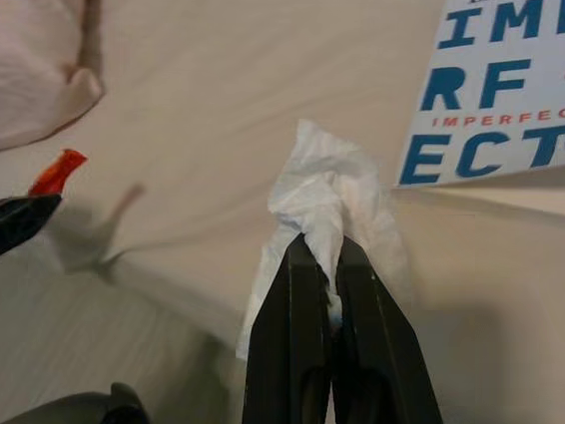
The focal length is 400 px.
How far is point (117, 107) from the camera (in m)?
0.401
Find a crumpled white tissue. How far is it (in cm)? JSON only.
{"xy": [328, 197], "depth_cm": 10.8}
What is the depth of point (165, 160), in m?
0.333
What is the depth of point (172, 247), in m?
0.298
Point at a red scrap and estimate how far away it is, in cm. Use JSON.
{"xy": [59, 172], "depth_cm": 27.2}
